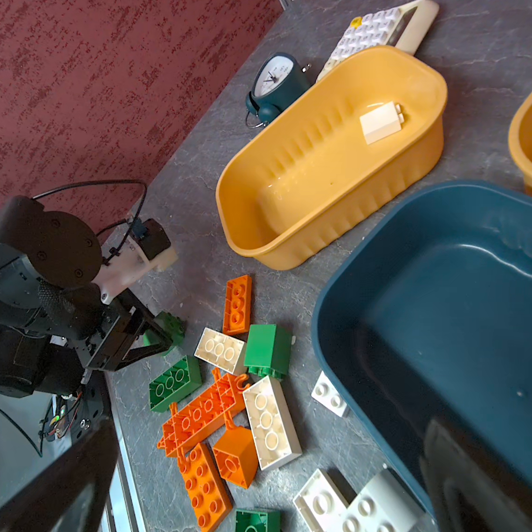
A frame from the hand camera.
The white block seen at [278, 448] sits 10.3in from the camera.
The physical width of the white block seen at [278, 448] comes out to 1.5in.
